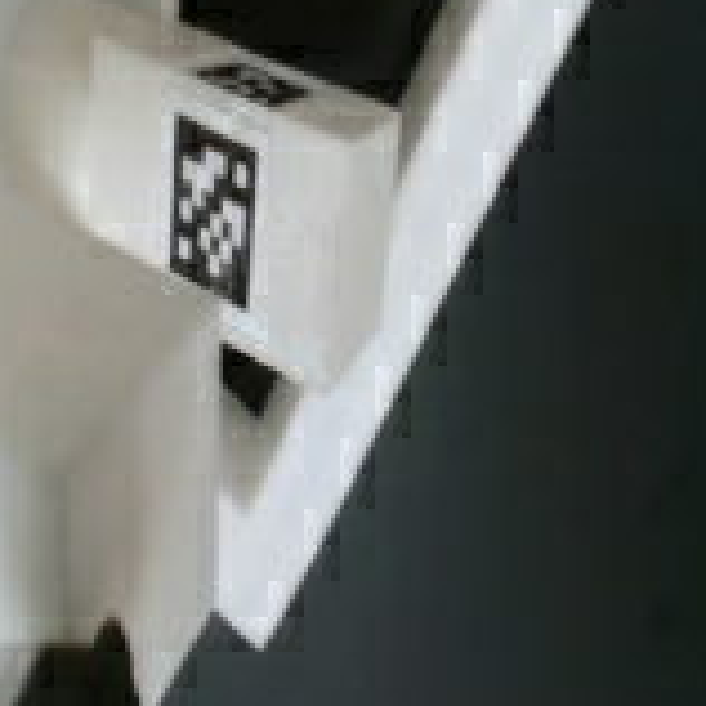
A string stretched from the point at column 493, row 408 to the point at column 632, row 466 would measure 5.0 cm.
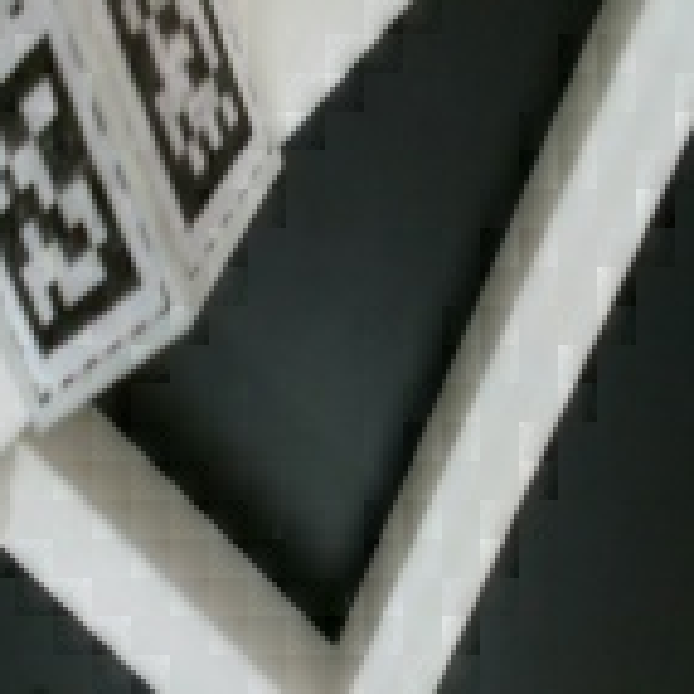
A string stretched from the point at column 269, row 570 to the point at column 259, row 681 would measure 3.1 cm.
